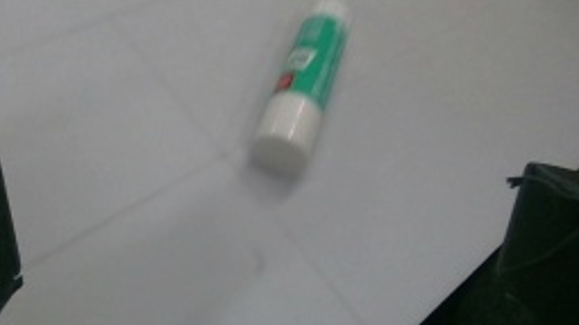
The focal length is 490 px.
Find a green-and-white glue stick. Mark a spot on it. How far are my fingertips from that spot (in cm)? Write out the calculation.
Where the fingertips would meet: pixel (246, 201), depth ≈ 10.8 cm
Green-and-white glue stick: pixel (282, 146), depth ≈ 20.6 cm
Forward = object depth - fingertip depth = 20.6 - 10.8 = 9.8 cm
Right of the fingertips ≈ 1.9 cm
Down from the fingertips ≈ -2.7 cm
Distance = sqrt(forward^2 + right^2 + down^2) = sqrt(9.8^2 + 1.9^2 + (-2.7)^2) = 10.3 cm
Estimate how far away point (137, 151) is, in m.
0.21
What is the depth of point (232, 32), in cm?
25.4
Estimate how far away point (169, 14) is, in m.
0.25
